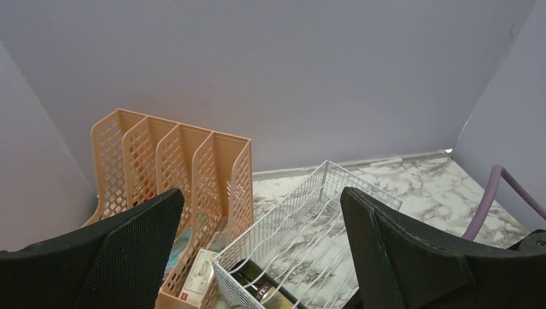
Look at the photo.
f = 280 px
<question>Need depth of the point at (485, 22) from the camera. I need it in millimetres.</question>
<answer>710</answer>
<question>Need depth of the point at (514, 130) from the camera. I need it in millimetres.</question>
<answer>787</answer>
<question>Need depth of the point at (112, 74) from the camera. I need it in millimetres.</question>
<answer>606</answer>
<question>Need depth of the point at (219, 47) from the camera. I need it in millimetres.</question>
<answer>616</answer>
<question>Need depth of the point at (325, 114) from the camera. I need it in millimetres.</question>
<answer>792</answer>
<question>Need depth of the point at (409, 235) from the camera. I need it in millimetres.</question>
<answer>82</answer>
